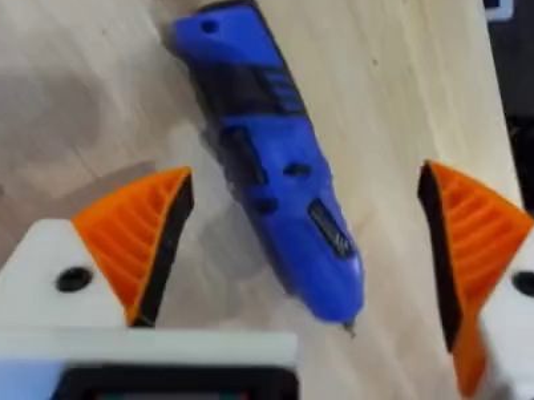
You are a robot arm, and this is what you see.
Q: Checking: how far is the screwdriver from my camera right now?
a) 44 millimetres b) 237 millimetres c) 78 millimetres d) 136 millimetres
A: b)
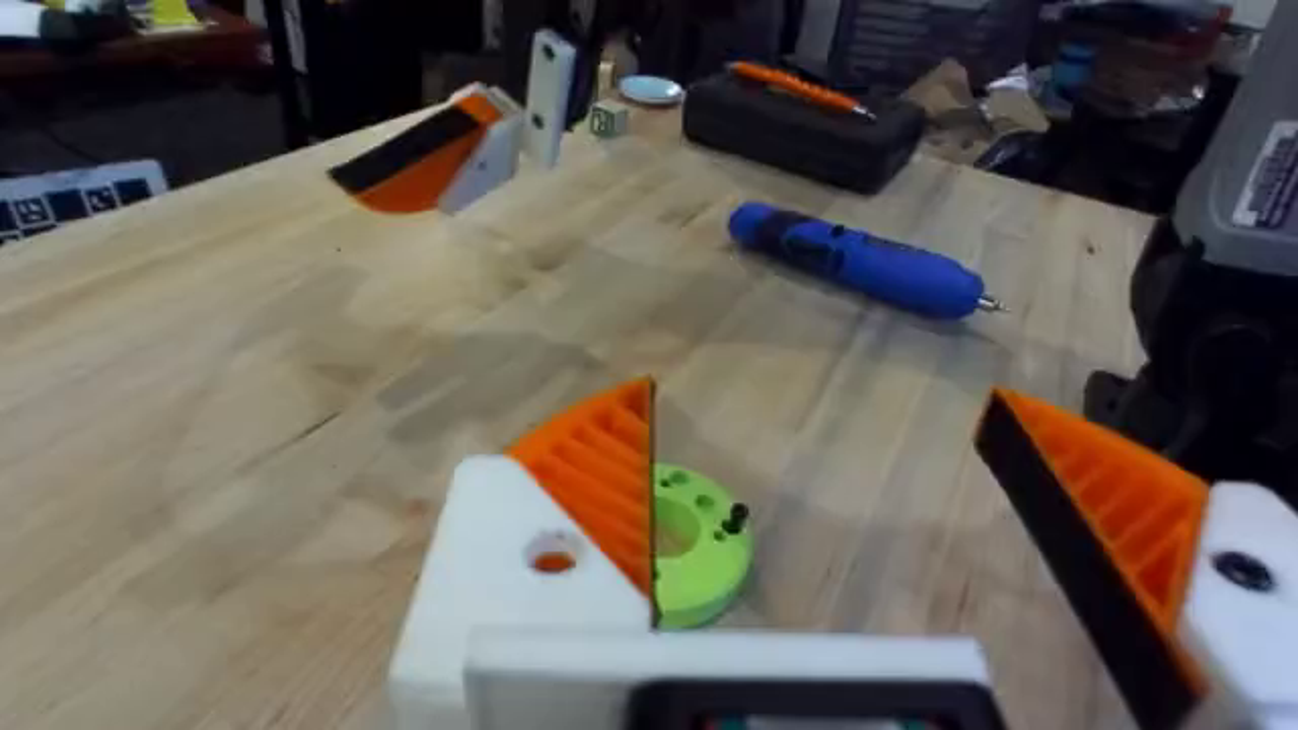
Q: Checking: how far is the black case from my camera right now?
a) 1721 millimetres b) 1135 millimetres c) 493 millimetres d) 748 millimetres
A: d)
